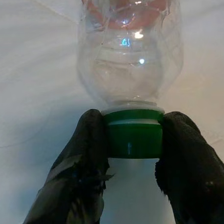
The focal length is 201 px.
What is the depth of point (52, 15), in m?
0.126
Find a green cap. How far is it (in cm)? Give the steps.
Location: (133, 133)
Opposite edges: (107, 133), (162, 133)
Span in the image = 162 - 107 = 55 px
Actual span ≈ 2.3 cm
Depth = focal length * actual span / span in the image = 201 * 2.3 / 55 = 8.4 cm
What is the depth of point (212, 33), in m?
0.141
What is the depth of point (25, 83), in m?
0.115
